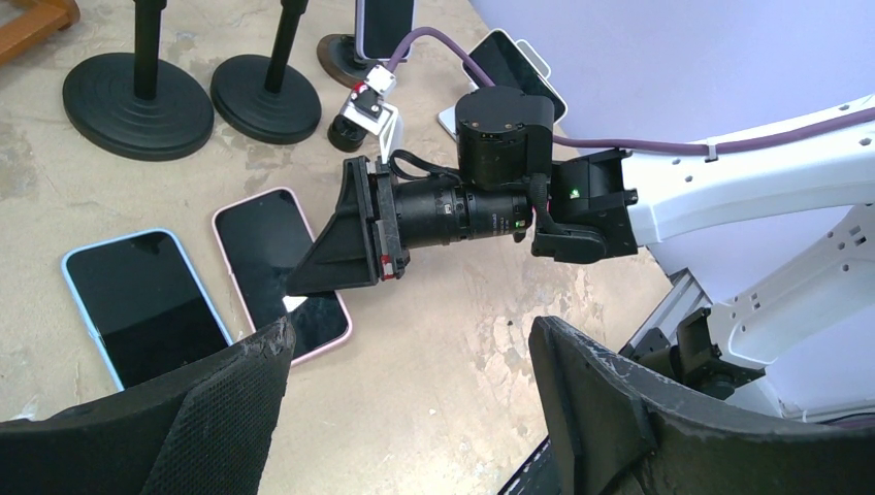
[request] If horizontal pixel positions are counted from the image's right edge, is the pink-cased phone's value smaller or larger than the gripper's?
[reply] Larger.
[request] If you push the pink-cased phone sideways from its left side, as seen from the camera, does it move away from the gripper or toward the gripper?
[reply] Toward the gripper.
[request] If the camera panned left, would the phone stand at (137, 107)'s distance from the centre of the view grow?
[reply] No.
